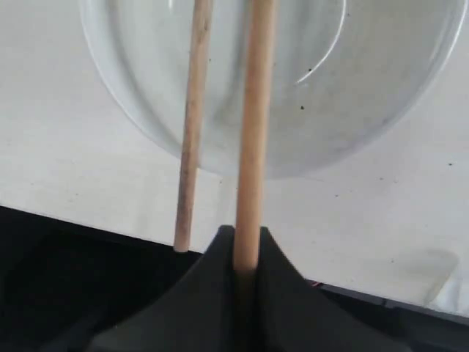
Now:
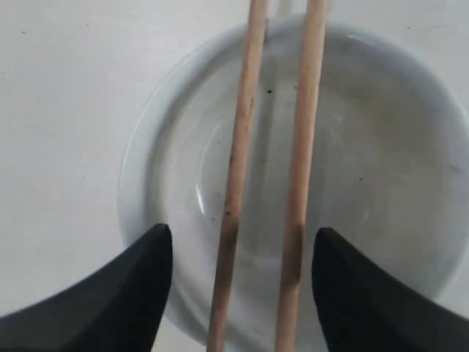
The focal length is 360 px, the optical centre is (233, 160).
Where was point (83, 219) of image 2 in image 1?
[59, 46]
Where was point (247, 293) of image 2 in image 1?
[218, 123]
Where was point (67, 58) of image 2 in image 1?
out of view
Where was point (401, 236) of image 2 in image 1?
[379, 63]
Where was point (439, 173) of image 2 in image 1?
out of view
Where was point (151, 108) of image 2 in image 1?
out of view
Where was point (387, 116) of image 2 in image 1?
out of view
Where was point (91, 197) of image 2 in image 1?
[67, 22]
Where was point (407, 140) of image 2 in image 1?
out of view
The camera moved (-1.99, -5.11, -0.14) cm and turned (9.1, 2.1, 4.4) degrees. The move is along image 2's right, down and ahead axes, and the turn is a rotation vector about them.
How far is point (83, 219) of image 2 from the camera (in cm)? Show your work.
In image 1: (59, 46)
Lens distortion: small
Corrected for the turn = (59, 46) rotated by (-9.1, -2.1, -4.4) degrees = (43, 119)
Parallax in y = 119 - 219 = -100 px
Pixels from centre = 119 - 160 = -41 px
Depth = (focal length * move down - pixels from centre * move ahead) / parallax = (360 * (-5.11) - (-41) * (-0.14)) / (-100) = (-1839.6 - 5.74) / (-100) = -1845.34 / (-100) = 18.5 cm
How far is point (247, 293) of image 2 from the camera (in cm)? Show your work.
In image 1: (218, 123)
Lens distortion: small
Corrected for the turn = (218, 123) rotated by (-9.1, -2.1, -4.4) degrees = (204, 182)
Parallax in y = 182 - 293 = -111 px
Pixels from centre = 182 - 160 = 22 px
Depth = (focal length * move down - pixels from centre * move ahead) / parallax = (360 * (-5.11) - 22 * (-0.14)) / (-111) = (-1839.6 - (-3.08)) / (-111) = -1836.52 / (-111) = 16.5 cm
